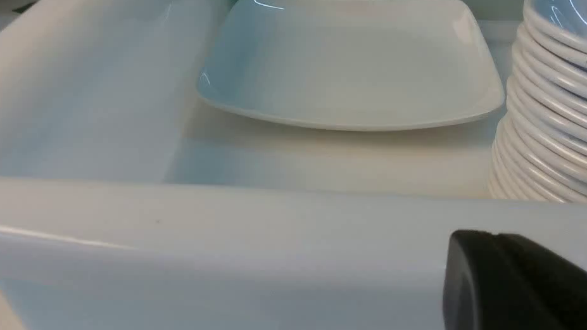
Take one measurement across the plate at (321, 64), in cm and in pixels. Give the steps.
Real size ≈ 24.2 cm
Edges: (207, 61), (494, 65)
Size in pixels = √((494 - 207)² + (65 - 61)²) = 287 px
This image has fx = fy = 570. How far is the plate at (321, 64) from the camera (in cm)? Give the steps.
Depth = focal length × real size / size in pixels = 570 × 24.2 / 287 = 48.1 cm
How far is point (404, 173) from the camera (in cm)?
39.3
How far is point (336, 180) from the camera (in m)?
0.39
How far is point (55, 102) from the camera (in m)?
0.27
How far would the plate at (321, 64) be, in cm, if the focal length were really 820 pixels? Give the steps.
Depth = focal length × real size / size in pixels = 820 × 24.2 / 287 = 69.1 cm
